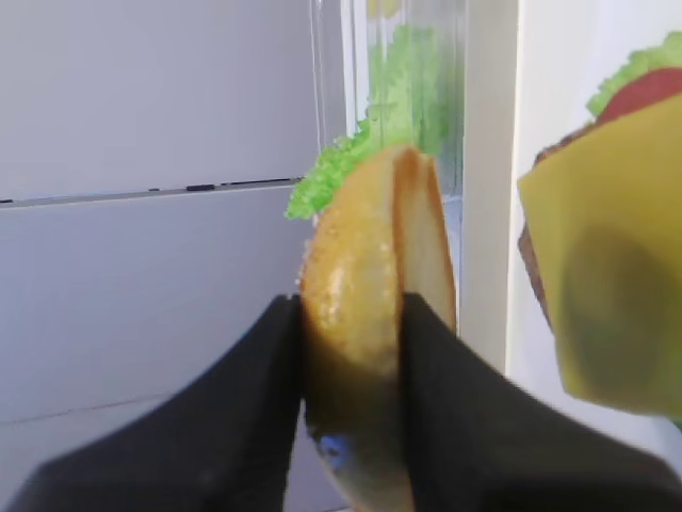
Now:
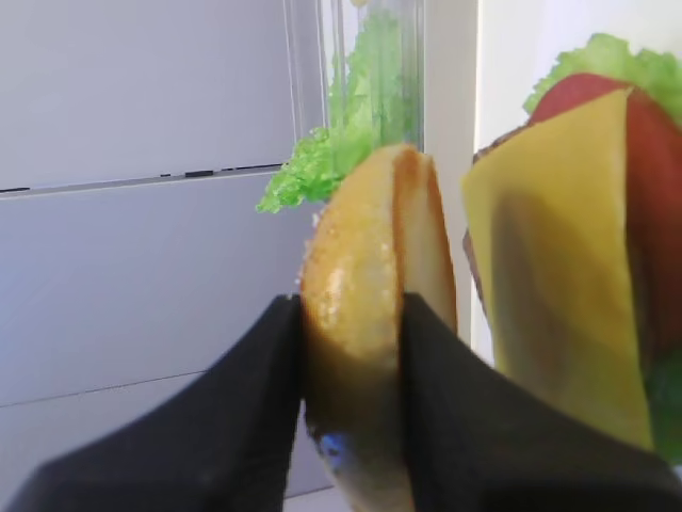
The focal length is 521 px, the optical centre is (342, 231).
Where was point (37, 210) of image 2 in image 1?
[40, 225]
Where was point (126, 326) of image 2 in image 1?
[128, 343]
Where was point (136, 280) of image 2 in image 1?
[140, 295]
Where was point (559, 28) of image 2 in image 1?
[614, 32]
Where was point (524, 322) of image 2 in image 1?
[602, 317]
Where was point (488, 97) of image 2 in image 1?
[530, 102]
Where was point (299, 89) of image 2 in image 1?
[324, 99]
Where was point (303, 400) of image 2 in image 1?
on the gripper
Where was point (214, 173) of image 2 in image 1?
[216, 187]
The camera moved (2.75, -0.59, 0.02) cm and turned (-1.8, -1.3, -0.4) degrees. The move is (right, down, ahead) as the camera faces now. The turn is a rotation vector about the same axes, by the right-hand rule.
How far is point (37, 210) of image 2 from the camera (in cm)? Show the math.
In image 1: (40, 225)
Lens distortion: small
Corrected for the turn = (40, 225) rotated by (1.8, 1.3, 0.4) degrees = (55, 207)
Shift in x = 55 - 37 = 18 px
Pixels from centre = 55 - 342 = -287 px
Depth = (focal length * move right - pixels from centre * move ahead) / shift = (521 * 2.75 - (-287) * 0.02) / 18 = (1432.75 - (-5.74)) / 18 = 1438.49 / 18 = 79.9 cm
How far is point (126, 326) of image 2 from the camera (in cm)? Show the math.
In image 1: (128, 343)
Lens distortion: small
Corrected for the turn = (128, 343) rotated by (1.8, 1.3, 0.4) degrees = (142, 324)
Shift in x = 142 - 126 = 16 px
Pixels from centre = 142 - 342 = -200 px
Depth = (focal length * move right - pixels from centre * move ahead) / shift = (521 * 2.75 - (-200) * 0.02) / 16 = (1432.75 - (-4)) / 16 = 1436.75 / 16 = 89.8 cm
